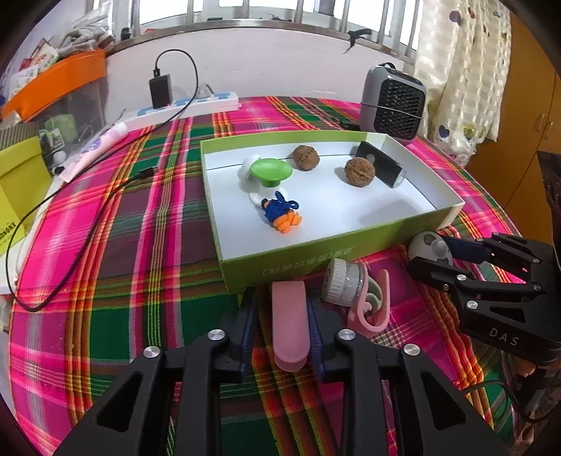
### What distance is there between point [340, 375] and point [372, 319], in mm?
62 mm

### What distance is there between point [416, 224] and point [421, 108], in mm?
264 mm

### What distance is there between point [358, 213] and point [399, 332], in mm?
107 mm

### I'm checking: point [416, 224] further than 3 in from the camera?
Yes

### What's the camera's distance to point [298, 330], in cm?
9.5 cm

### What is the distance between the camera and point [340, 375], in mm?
62 mm

